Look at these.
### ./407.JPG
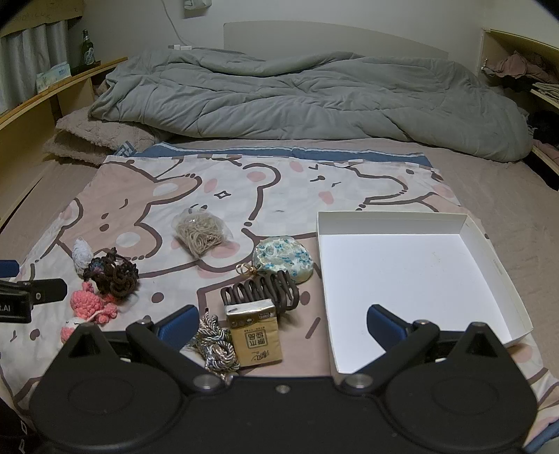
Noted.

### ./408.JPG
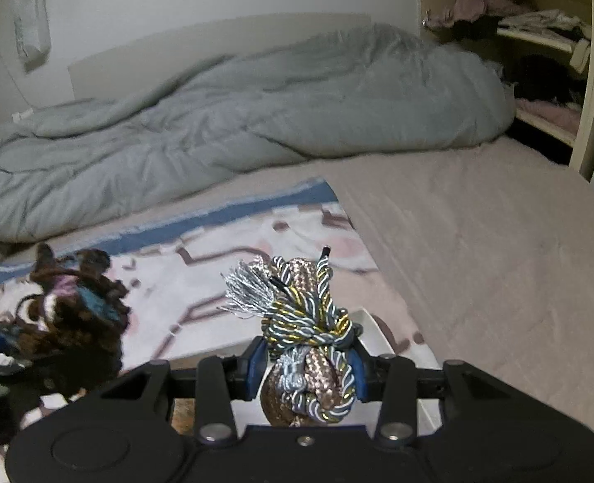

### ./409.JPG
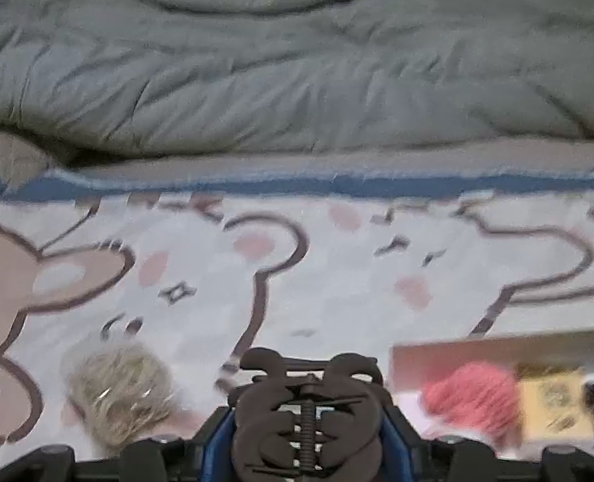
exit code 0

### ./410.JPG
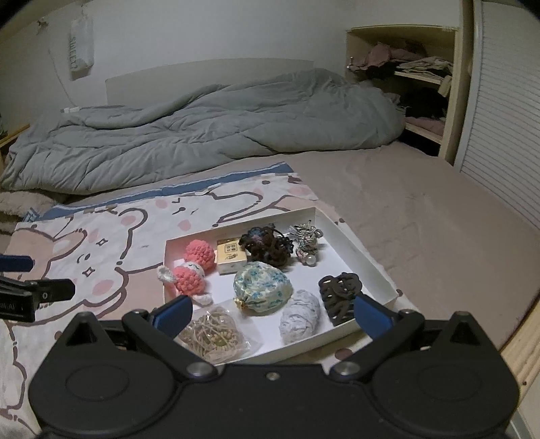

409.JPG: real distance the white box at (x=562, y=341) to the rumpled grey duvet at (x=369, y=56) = 575 millimetres
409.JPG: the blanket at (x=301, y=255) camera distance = 505 millimetres
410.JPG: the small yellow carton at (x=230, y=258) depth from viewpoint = 427 millimetres
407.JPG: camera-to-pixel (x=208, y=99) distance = 732 millimetres
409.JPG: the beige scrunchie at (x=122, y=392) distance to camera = 332 millimetres
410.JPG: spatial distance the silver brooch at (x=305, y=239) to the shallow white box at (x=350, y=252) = 83 millimetres
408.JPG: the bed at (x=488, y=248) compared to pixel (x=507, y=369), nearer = Pixel (x=507, y=369)
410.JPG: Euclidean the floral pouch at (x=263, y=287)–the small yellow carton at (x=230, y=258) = 92 millimetres
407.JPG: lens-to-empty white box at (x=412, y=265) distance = 398 millimetres
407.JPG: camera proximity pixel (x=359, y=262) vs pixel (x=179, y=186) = Pixel (x=359, y=262)
